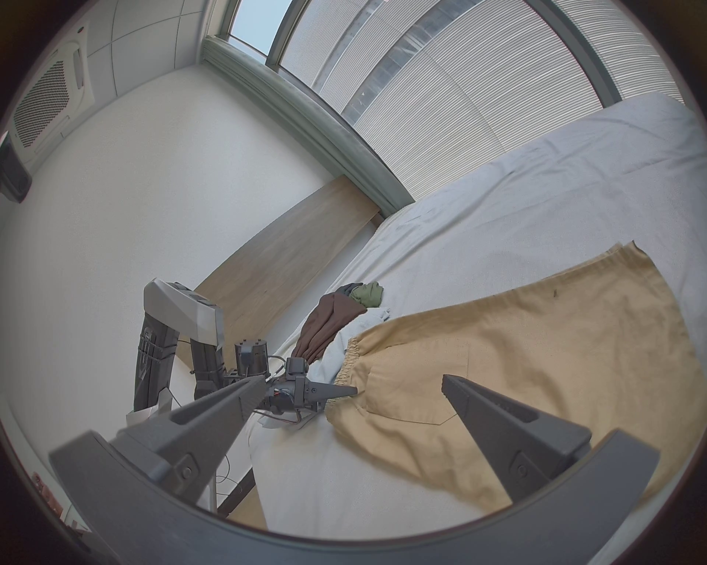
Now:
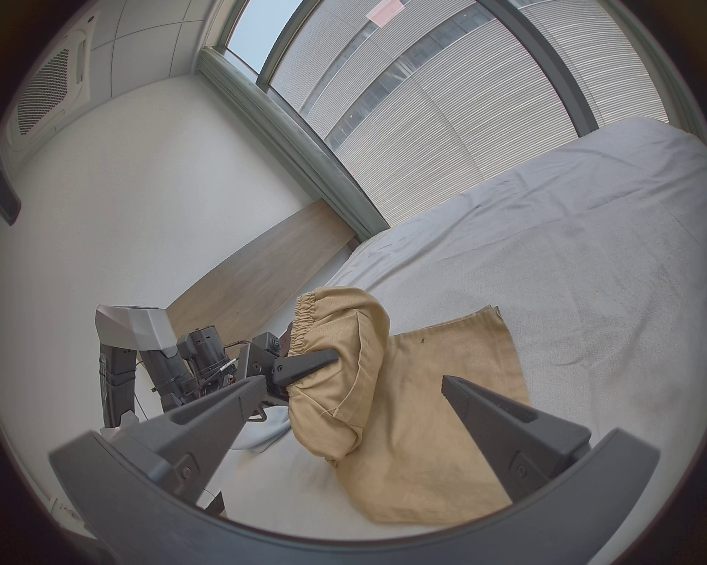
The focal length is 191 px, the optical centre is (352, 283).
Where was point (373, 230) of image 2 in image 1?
[398, 204]
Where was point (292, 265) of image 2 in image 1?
[318, 242]
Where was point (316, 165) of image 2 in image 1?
[336, 140]
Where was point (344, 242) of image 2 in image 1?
[369, 217]
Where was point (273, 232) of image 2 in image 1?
[296, 210]
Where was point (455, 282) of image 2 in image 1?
[500, 244]
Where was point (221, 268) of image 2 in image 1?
[246, 248]
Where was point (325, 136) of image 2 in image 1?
[341, 111]
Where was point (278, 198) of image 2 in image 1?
[299, 176]
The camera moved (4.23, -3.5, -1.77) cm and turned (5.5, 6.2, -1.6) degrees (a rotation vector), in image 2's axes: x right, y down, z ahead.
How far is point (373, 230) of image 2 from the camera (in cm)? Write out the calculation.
Same point in image 1: (398, 204)
Lens distortion: small
Without the rotation = (398, 204) rotated by (-5.5, -6.2, 1.6) degrees = (377, 227)
Shift in x = 377 - 373 = 4 px, too small to triangulate
Depth by eye ≈ 135.0 cm
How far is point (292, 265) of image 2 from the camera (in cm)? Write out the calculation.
Same point in image 1: (318, 242)
Lens distortion: small
Without the rotation = (318, 242) rotated by (-5.5, -6.2, 1.6) degrees = (298, 259)
Shift in x = 298 - 292 = 6 px, too small to triangulate
Depth by eye ≈ 110.2 cm
